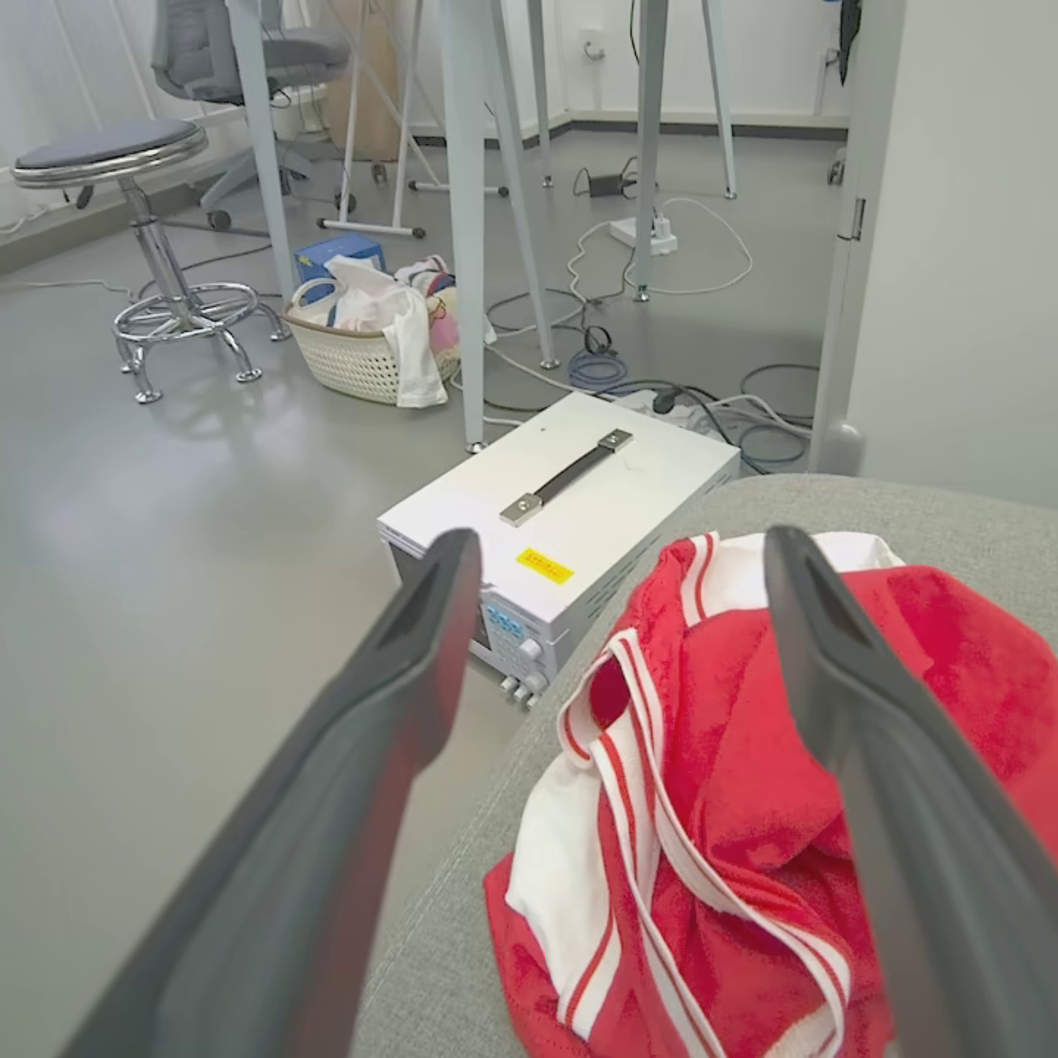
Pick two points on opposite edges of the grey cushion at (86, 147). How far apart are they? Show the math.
True size ≈ 29.7 cm
Opposite edges: (14, 164), (193, 123)
Size in the image = sqrt((193 - 14)^2 + (164 - 123)^2) = 184 px
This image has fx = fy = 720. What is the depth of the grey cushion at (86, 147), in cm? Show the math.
Depth = focal length * true size / size in the image = 720 * 29.7 / 184 = 116.2 cm
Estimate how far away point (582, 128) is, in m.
2.984
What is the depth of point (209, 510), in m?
1.114
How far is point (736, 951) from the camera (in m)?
0.196
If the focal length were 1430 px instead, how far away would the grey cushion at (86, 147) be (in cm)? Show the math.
Depth = focal length * true size / size in the image = 1430 * 29.7 / 184 = 230.8 cm
